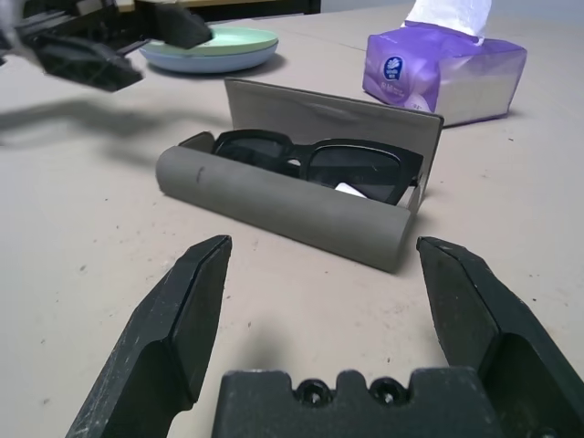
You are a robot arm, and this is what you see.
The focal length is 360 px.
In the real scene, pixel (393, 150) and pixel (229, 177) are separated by 3.6 inches, point to point.
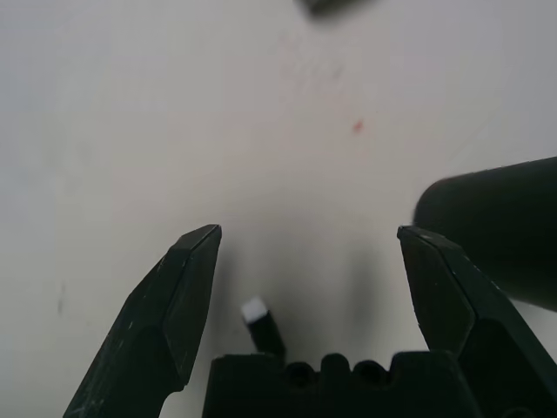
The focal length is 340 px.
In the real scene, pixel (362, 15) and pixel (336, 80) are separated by 1.5 inches, point to point.
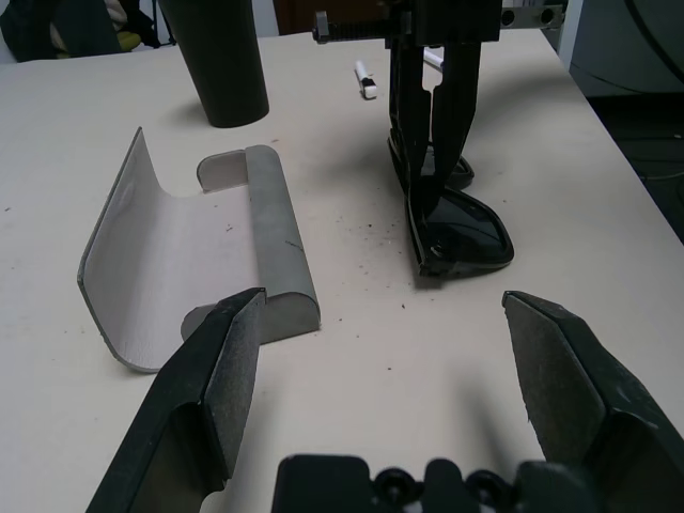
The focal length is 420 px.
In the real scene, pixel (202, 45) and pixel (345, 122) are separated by 5.1 inches, point to point.
